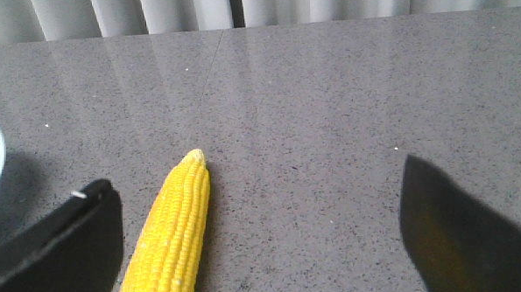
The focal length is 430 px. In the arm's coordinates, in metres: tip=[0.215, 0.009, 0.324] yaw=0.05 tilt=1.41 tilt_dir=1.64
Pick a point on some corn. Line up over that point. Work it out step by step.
Corn: at (159, 278)
Spot straight below the gripper: below the picture
Offset right in the picture ~ -0.094 m
Offset up in the picture ~ 0.106 m
Picture right, in the arm's axes = (cos(yaw), sin(yaw)) = (cos(0.05), sin(0.05)) = (0.999, 0.050)
Picture up, in the arm's axes = (-sin(yaw), cos(yaw)) = (-0.050, 0.999)
Move = offset right * picture right + offset up * picture up = -0.094 * (0.999, 0.050) + 0.106 * (-0.050, 0.999) = (-0.099, 0.101) m
New position = tip + move = (0.215, 0.009) + (-0.099, 0.101) = (0.116, 0.110) m
Length of the move = sqrt((-0.099)**2 + 0.101**2) = 0.141 m
Lined up already (within 0.02 m)? 0.141 >= 0.02, so no
